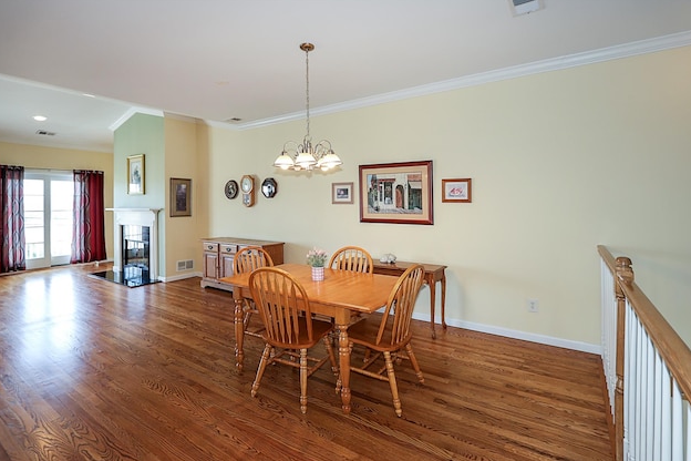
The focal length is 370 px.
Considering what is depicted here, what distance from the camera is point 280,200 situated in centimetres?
552

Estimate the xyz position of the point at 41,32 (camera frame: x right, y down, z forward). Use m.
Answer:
(-2.28, -1.48, 2.75)

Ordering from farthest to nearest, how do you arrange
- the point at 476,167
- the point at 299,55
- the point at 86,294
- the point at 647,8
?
1. the point at 86,294
2. the point at 476,167
3. the point at 299,55
4. the point at 647,8

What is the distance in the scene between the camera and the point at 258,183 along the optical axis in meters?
5.77

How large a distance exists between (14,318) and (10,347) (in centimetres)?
115

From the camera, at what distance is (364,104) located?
451 cm

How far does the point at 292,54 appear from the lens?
10.4 ft

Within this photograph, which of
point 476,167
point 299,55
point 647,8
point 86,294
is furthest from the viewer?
point 86,294

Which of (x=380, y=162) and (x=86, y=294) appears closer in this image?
(x=380, y=162)

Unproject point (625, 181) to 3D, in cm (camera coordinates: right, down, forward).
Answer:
(235, -41, 310)

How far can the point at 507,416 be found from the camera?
2358 mm

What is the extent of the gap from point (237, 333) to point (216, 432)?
2.85ft

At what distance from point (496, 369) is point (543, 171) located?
1.85m

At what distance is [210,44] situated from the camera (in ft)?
9.77

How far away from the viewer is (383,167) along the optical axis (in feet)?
14.3

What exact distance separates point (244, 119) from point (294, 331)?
3.96 m

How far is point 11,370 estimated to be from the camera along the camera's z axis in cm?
300

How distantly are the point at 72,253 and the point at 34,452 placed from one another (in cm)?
722

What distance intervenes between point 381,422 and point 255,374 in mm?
1158

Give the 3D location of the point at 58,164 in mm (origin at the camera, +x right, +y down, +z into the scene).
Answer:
(-5942, -1363, 7582)

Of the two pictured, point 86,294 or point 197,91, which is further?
point 86,294

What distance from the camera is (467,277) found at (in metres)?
3.91

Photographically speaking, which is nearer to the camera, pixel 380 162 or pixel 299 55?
pixel 299 55
